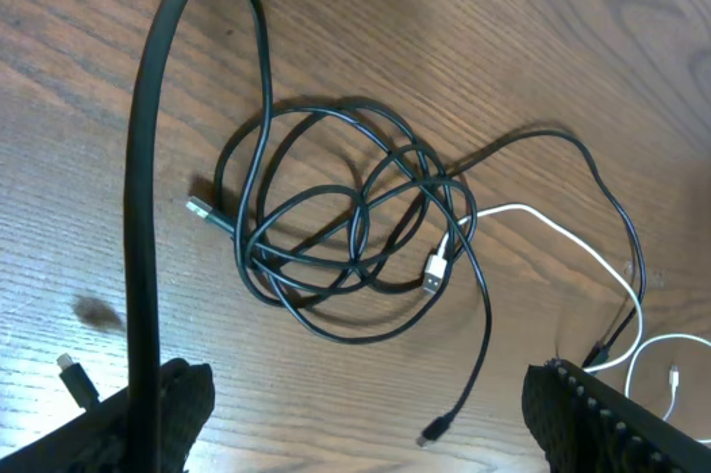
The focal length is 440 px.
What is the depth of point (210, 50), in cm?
23.8
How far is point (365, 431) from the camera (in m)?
0.337
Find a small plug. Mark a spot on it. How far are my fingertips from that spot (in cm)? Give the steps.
Where the fingertips would meet: at (366, 385), depth ≈ 9.5 cm
Small plug: at (435, 268), depth ≈ 33.2 cm
Ahead = object depth − fingertip depth = 33.2 − 9.5 = 23.7 cm
Right of the fingertips ≈ 5.0 cm
Down from the fingertips ≈ -0.5 cm
Straight-line distance = √(ahead² + right² + down²) = √(23.7² + 5.0² + (-0.5)²) = 24.2 cm
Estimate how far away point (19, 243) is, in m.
0.217
